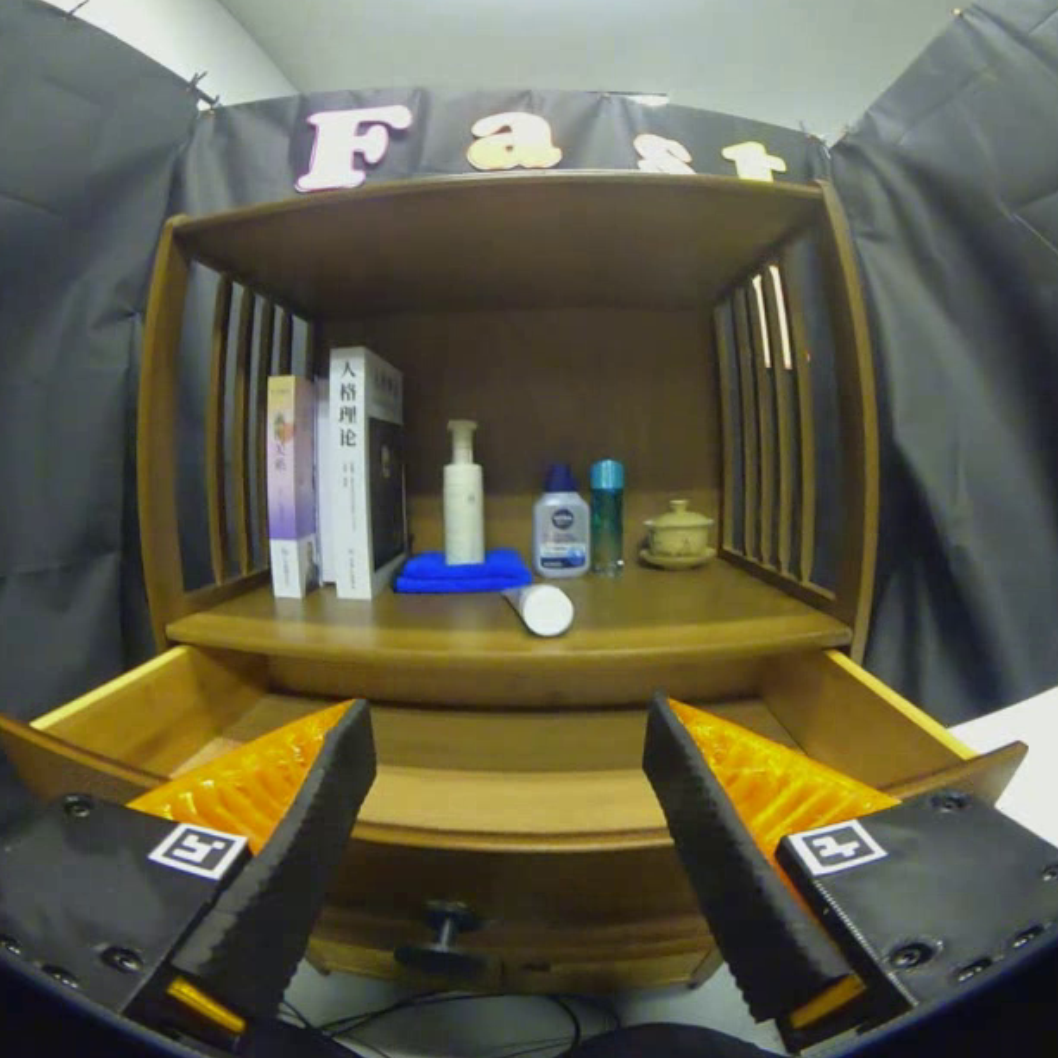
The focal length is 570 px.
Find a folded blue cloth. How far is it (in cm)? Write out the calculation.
Location: (458, 575)
Edges: (399, 573), (528, 570)
Size in the image = sqrt((528 - 399)^2 + (573 - 570)^2) = 129 px
Actual size ≈ 12.9 cm
Depth = focal length * actual size / size in the image = 570 * 12.9 / 129 = 57.0 cm
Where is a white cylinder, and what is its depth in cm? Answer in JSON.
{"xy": [539, 608], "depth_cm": 39.7}
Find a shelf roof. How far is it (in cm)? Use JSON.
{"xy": [504, 232], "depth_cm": 45.2}
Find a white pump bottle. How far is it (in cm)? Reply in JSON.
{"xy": [463, 494], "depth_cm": 60.5}
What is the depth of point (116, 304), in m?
0.845
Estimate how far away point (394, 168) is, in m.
1.061
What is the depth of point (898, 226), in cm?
100.6
